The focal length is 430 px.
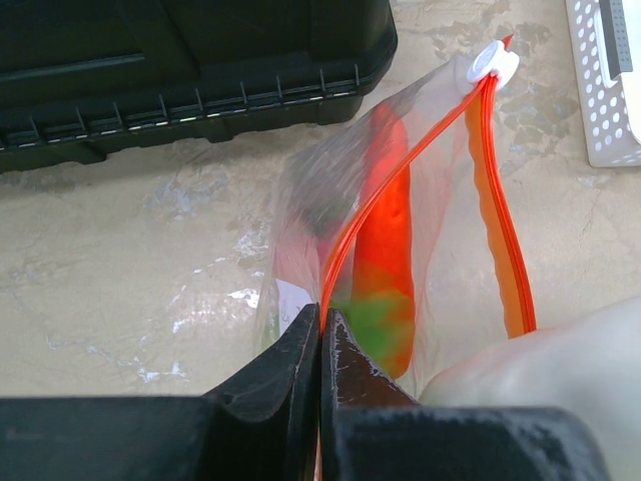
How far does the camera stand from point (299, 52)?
28.9 centimetres

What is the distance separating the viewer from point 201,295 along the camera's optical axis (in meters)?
0.397

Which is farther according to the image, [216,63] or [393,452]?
[216,63]

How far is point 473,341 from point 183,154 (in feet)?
1.056

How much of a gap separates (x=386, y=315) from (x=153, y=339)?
0.822ft

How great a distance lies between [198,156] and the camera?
1.370 ft

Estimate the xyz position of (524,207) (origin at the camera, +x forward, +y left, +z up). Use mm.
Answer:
(409, -199, 32)

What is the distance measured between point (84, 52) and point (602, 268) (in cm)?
45.4

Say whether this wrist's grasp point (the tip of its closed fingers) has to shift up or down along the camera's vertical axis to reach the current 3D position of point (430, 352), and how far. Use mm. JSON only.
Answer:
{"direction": "down", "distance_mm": 76}

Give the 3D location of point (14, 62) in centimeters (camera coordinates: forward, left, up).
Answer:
(25.7, 17.6, 10.2)

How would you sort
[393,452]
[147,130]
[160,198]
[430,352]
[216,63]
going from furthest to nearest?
[160,198] > [430,352] > [147,130] > [216,63] > [393,452]

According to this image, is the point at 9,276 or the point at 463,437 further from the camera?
the point at 9,276

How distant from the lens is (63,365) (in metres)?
0.389

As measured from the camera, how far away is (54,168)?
1.364ft

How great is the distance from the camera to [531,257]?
15.79 inches

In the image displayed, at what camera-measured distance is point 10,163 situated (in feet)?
1.263

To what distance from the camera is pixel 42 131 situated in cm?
30.5

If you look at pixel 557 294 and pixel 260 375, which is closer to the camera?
pixel 260 375

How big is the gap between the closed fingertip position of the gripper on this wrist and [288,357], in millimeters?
53

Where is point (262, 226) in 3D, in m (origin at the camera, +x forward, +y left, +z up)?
(0.407, 0.053, 0.012)

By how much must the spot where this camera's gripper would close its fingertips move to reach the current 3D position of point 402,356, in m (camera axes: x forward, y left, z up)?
(0.087, -0.044, -0.039)

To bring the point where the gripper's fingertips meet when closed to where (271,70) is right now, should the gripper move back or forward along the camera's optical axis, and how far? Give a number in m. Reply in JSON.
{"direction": "forward", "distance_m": 0.147}

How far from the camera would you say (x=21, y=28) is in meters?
0.236

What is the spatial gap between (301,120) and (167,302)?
0.676ft

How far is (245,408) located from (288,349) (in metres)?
0.034

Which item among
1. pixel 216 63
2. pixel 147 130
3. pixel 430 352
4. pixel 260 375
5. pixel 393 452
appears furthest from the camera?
pixel 430 352

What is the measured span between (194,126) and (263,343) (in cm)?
19.8
